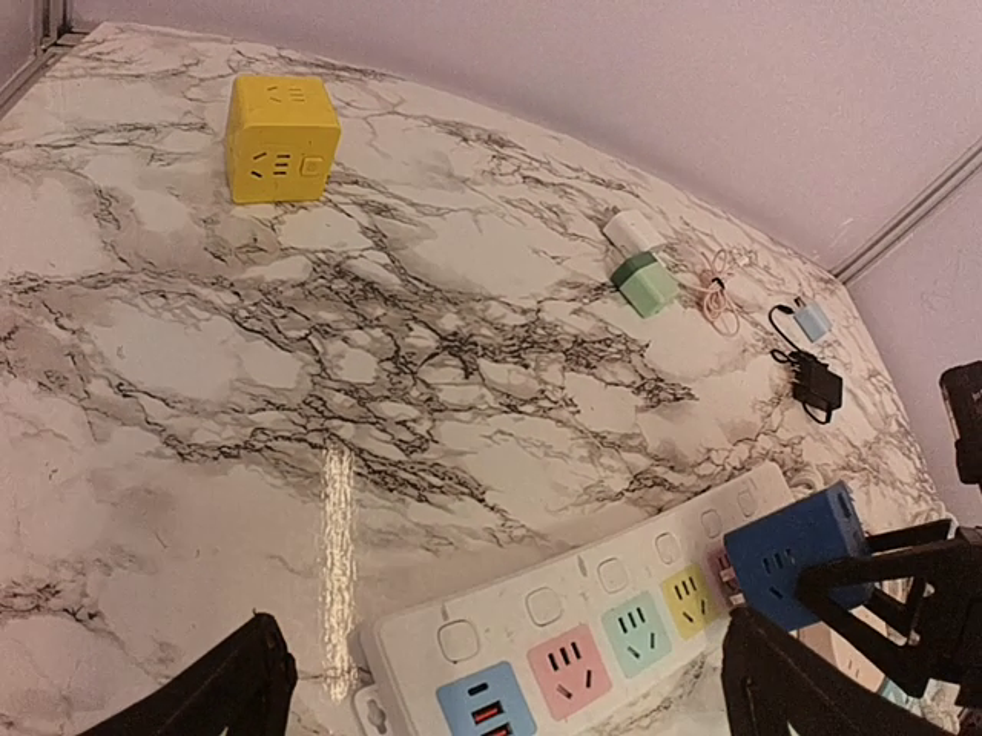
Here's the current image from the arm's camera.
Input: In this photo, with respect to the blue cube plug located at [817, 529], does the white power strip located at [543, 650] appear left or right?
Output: left
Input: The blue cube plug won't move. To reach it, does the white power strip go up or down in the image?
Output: up
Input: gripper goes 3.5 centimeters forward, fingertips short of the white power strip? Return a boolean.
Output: true
